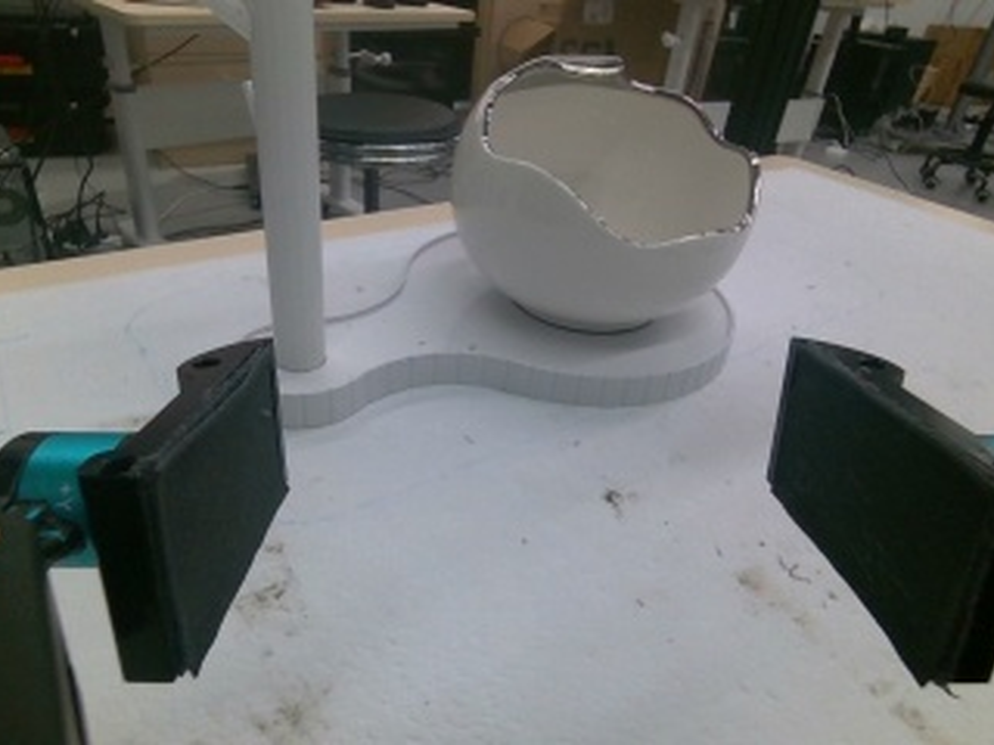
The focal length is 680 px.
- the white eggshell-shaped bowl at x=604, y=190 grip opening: 0.12 m
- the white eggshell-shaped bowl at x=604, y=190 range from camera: 0.36 m
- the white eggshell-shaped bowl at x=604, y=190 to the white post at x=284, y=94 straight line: 0.20 m
